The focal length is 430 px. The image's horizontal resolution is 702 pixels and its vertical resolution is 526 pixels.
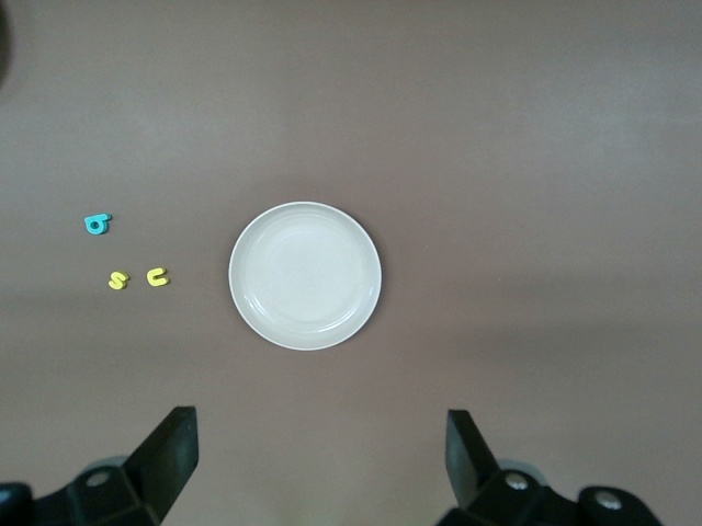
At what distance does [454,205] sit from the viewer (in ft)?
1.83

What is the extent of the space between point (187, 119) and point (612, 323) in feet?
2.08

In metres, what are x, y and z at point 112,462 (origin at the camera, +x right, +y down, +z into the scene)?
(-0.364, 0.300, 0.634)

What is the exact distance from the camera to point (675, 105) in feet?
1.74

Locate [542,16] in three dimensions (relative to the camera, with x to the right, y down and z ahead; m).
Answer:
(0.231, -0.304, 0.516)

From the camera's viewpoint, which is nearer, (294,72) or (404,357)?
(294,72)

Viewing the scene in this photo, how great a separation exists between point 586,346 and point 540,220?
0.19 metres

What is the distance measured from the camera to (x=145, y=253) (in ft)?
1.90

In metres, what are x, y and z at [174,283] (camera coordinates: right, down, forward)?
(-0.247, 0.026, 0.584)

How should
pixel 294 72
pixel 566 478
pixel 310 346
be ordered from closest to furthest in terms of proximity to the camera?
pixel 294 72 → pixel 310 346 → pixel 566 478

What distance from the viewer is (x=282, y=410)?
2.012 ft

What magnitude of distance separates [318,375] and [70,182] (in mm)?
426

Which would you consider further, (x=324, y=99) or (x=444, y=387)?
(x=444, y=387)

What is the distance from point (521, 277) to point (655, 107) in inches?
10.58

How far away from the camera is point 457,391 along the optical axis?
602mm

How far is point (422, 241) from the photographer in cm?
56.6

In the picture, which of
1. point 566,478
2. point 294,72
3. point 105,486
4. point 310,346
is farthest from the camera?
point 566,478

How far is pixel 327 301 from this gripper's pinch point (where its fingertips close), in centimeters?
41.6

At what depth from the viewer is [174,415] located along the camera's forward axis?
0.14m

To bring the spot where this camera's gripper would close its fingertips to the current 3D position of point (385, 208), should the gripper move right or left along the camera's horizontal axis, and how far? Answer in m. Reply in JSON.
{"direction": "right", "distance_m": 0.053}

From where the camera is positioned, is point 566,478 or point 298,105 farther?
point 566,478

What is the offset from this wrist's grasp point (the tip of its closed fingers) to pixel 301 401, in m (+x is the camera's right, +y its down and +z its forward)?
(-0.065, 0.138, 0.446)

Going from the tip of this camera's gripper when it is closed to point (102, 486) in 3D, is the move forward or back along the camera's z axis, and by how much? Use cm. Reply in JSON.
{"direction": "back", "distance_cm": 6.1}

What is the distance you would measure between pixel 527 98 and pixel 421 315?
0.31 m

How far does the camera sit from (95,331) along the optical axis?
599mm

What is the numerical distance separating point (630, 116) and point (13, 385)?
0.93 meters

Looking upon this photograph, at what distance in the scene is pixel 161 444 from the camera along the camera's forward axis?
0.402ft
